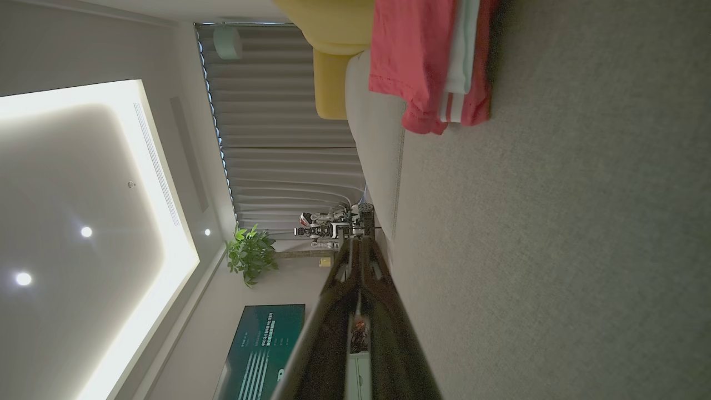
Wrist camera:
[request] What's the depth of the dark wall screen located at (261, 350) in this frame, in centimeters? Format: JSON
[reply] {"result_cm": 279.8}
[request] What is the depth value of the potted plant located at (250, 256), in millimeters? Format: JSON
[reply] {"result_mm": 3632}
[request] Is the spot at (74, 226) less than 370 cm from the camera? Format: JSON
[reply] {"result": true}
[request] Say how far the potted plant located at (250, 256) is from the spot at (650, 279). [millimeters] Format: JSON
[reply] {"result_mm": 3860}
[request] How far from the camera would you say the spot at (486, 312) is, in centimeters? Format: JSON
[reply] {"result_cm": 21.5}
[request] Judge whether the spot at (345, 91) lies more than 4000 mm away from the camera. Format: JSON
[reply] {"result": false}
